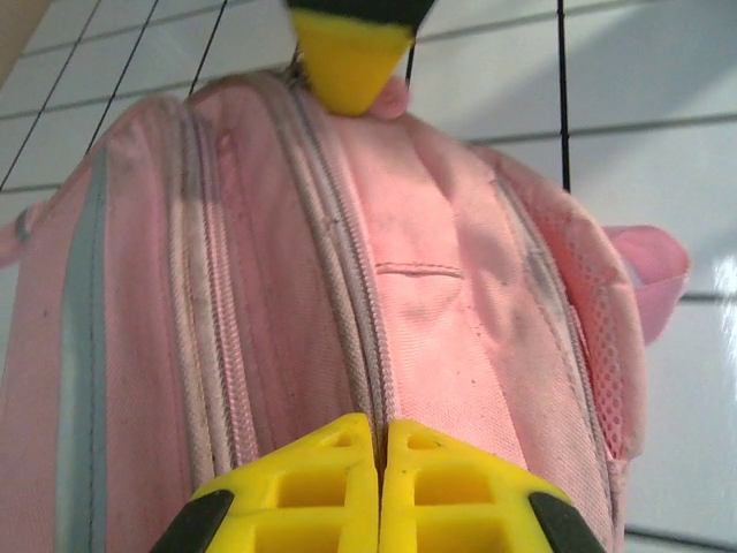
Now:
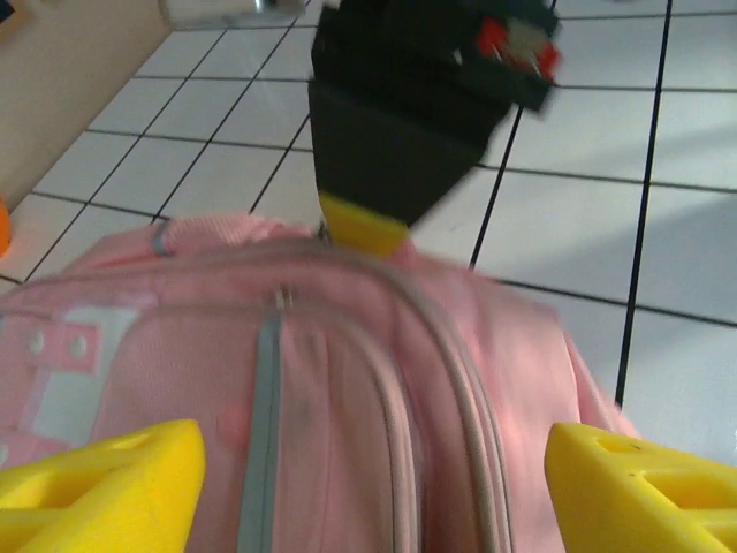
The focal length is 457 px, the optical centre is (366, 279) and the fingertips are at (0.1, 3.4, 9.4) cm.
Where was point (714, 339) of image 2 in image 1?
[651, 142]
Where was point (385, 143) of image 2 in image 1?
out of view
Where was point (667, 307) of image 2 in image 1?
[599, 124]
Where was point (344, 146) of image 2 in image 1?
out of view
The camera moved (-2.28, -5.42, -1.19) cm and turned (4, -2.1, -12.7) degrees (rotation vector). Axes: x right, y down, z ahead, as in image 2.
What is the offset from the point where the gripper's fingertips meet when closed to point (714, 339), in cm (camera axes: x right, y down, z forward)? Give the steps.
Same point in image 1: (651, 142)
Lens distortion: small
Corrected for the turn = (651, 142) rotated by (-4, 2.1, 12.7) degrees = (691, 241)
Shift in y = 241 - 339 = -98 px
Pixels from centre = 241 - 279 = -38 px
Depth = (focal length * move down - pixels from centre * move ahead) / shift = (457 * (-5.42) - (-38) * (-1.19)) / (-98) = (-2476.94 - 45.22) / (-98) = -2522.16 / (-98) = 25.7 cm
Right of the camera: about 19.8 cm
Down from the camera: about 3.4 cm
Offset = (right, down, depth) - fingertips = (19.8, 3.4, 25.7) - (0.1, 3.4, 9.4) = (19.7, 0.0, 16.3) cm
If I closed now, would that point be between the fingertips? no
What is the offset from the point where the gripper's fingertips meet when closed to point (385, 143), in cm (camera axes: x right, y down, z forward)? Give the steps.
Same point in image 1: out of view, so can't triangulate
Depth: about 13.9 cm
Right of the camera = (x - centre x) * depth / focal length = (385 - 366) * 13.9 / 457 = 0.6 cm
Down from the camera = (y - centre y) * depth / focal length = (143 - 279) * 13.9 / 457 = -4.1 cm
Offset = (right, down, depth) - fingertips = (0.6, -4.1, 13.9) - (0.1, 3.4, 9.4) = (0.5, -7.5, 4.5) cm
If I closed now, would that point be between the fingertips? no
